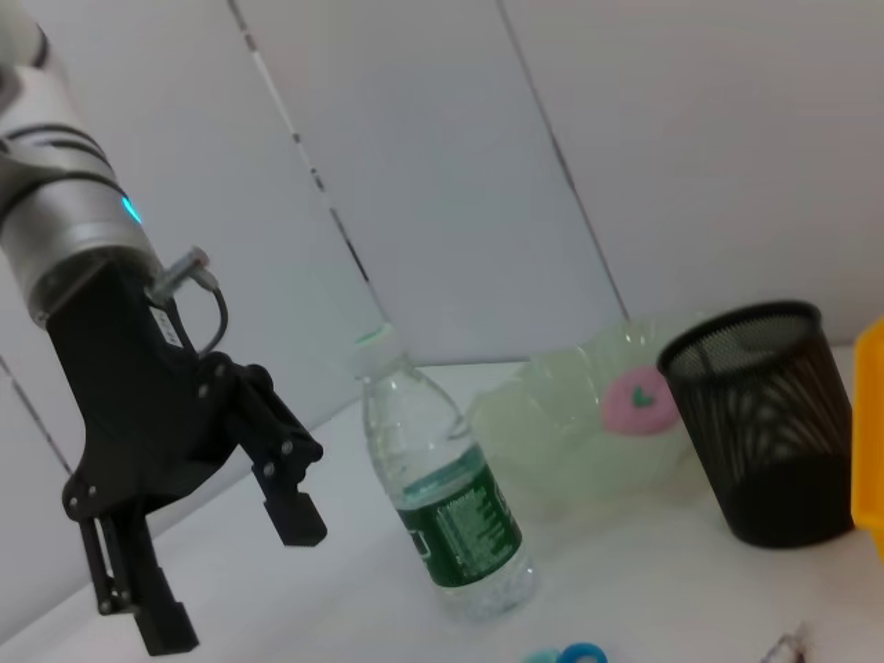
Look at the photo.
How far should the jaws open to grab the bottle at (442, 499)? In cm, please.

5.9 cm

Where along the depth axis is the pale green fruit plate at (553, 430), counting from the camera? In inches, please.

25.7 in

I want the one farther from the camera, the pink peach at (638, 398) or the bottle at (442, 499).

the pink peach

